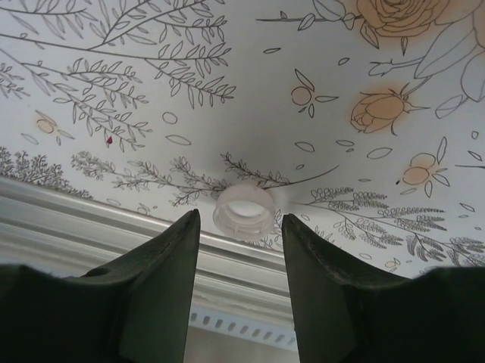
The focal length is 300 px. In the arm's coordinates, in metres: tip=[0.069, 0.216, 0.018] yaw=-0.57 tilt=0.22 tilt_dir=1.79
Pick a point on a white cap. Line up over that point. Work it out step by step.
White cap: pixel (242, 210)
Spot straight below the gripper: (243, 205)
Gap right in the image ~ -0.001 m
Gap up in the image ~ -0.004 m
Image right, in the arm's axes = (cos(yaw), sin(yaw)) = (cos(-0.57), sin(-0.57)) = (0.842, -0.540)
Image up, in the arm's axes = (-sin(yaw), cos(yaw)) = (0.540, 0.842)
Move = gap right * image right + gap up * image up = -0.001 * (0.842, -0.540) + (-0.004) * (0.540, 0.842) = (-0.003, -0.003) m
New position = tip + move = (0.069, 0.216) + (-0.003, -0.003) = (0.066, 0.213) m
Distance to move = sqrt((-0.003)**2 + (-0.003)**2) = 0.004 m
Lined up before moving (within 0.02 m)? 0.004 < 0.02, so yes
